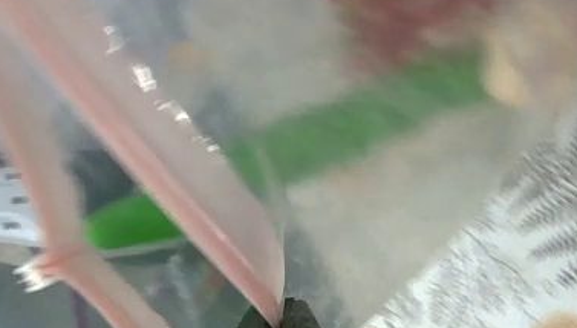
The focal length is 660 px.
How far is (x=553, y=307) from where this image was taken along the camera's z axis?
1.251 ft

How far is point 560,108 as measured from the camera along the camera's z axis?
39.8 cm

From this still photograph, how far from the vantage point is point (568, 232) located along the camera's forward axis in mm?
383

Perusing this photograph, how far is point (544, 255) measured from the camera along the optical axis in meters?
0.39

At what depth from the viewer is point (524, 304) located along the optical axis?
393mm

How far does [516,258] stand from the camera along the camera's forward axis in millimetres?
401

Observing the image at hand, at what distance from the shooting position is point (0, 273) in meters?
0.85

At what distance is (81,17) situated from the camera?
143 millimetres

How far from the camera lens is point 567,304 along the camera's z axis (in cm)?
37.6
